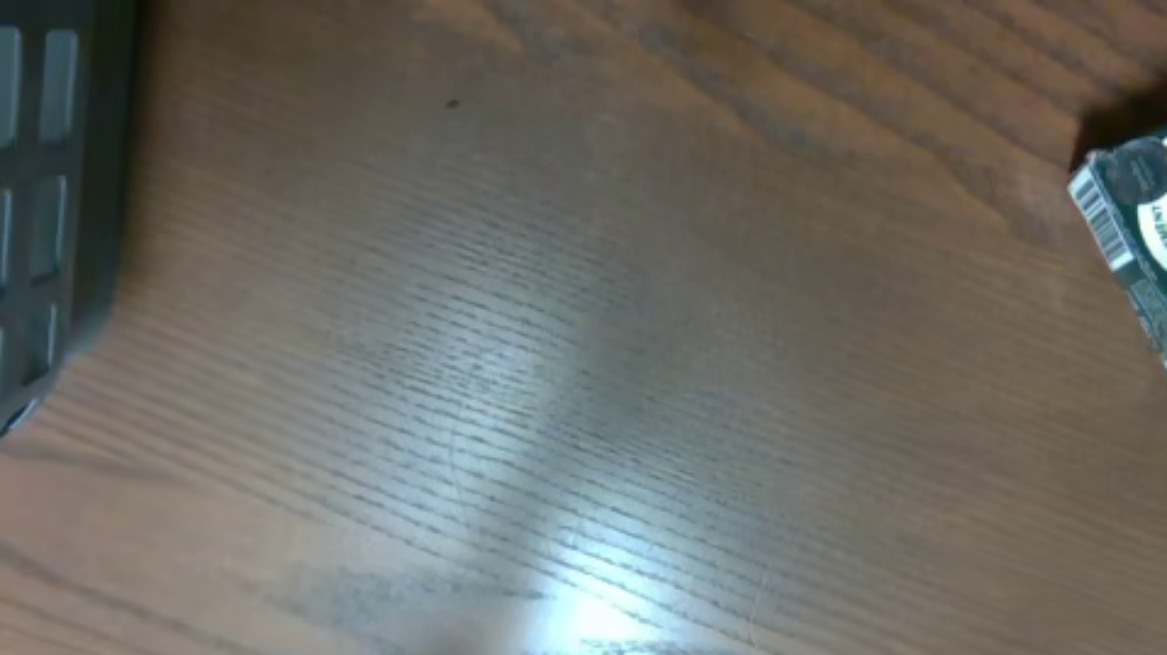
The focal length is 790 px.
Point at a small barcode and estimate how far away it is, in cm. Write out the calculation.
Position in the image: (1085, 186)
Endpoints: (1078, 176), (1121, 266)
Size in the image = √((1121 - 1078)² + (266 - 176)²) = 100 px
Physical size ≈ 2.9 cm
Distance = focal length × physical size / size in the image = 790 × 2.9 / 100 = 22.9 cm
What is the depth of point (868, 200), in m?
0.246
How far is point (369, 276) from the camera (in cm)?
25.8
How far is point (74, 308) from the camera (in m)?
0.241
